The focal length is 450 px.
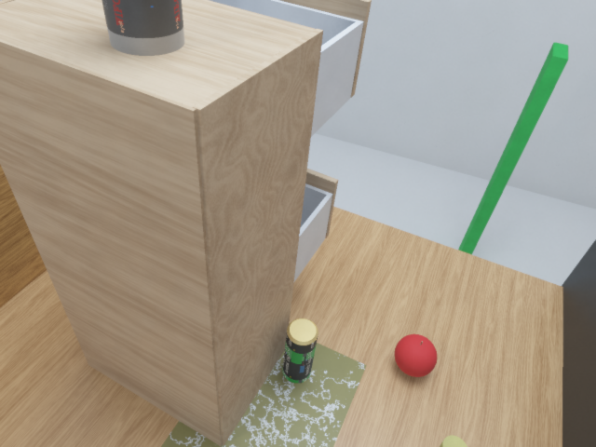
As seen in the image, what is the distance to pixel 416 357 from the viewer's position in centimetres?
80.7

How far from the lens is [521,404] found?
82.6 centimetres

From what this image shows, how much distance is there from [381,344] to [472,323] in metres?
0.214

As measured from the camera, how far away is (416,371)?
810 millimetres

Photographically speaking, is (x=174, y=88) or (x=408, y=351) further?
(x=408, y=351)

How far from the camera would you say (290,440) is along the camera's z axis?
0.745m

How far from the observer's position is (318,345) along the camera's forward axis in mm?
884

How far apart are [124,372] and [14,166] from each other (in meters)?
0.391

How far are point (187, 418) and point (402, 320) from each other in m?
0.469

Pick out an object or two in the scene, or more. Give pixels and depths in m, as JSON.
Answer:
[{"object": "can", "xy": [299, 350], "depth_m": 0.742}]

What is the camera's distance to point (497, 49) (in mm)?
2383

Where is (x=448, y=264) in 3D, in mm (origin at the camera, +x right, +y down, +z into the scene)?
(363, 98, 1080)

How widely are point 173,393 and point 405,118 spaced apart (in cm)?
246.4

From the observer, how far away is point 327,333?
2.970 feet

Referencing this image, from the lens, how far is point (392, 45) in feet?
8.405

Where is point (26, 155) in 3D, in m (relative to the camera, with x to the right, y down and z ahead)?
(-0.289, -0.072, 0.478)

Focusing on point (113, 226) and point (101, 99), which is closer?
point (101, 99)

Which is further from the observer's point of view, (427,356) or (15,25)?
(427,356)
